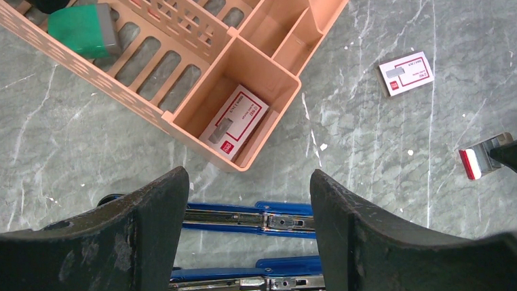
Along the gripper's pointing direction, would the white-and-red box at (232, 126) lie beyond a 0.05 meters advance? yes
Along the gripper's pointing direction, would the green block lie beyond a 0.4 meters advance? no
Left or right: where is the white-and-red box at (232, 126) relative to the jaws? left
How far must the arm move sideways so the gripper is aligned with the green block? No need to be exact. left: 0.15 meters
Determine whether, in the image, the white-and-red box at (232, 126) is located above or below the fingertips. above
